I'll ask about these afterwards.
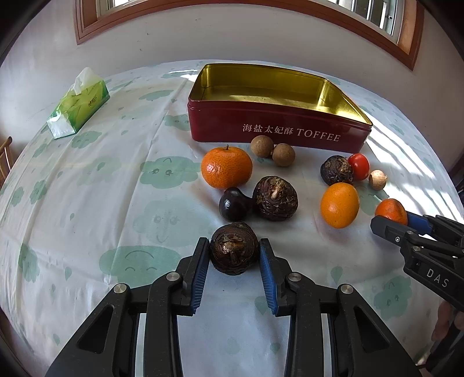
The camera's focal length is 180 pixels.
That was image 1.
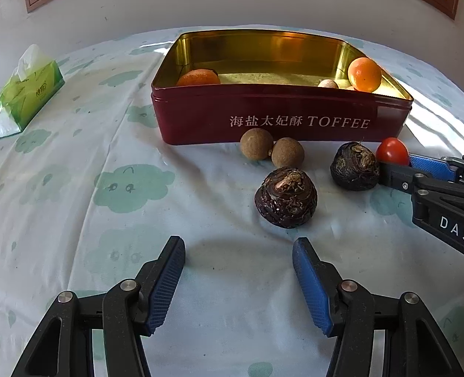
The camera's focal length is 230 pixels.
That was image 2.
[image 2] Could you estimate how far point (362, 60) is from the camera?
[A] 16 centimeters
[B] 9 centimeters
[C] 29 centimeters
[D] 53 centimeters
A
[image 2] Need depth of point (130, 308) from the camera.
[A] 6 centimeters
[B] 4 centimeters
A
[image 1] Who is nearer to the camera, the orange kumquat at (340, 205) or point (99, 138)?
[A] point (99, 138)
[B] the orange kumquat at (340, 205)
B
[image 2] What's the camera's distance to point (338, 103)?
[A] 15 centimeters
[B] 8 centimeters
A
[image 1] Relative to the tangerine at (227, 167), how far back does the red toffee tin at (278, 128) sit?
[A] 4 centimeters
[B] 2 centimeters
A
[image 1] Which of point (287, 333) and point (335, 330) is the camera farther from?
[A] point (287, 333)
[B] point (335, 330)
A
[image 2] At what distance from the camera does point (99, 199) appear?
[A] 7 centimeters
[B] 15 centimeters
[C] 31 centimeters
B
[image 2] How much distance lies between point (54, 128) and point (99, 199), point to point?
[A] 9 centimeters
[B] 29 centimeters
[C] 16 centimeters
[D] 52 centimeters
C
